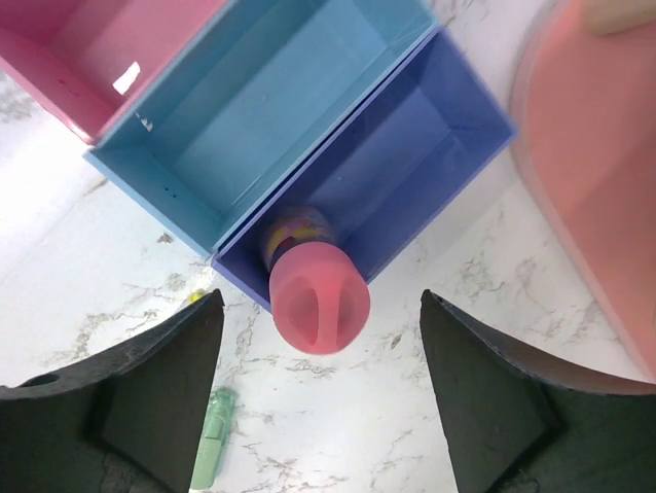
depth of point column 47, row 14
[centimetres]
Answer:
21.2
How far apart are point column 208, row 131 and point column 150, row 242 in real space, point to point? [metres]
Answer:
0.084
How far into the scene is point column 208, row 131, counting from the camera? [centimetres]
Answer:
25.7
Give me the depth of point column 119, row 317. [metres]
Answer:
0.280
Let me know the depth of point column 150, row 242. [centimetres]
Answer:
27.1
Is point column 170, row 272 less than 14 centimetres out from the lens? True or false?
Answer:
False.
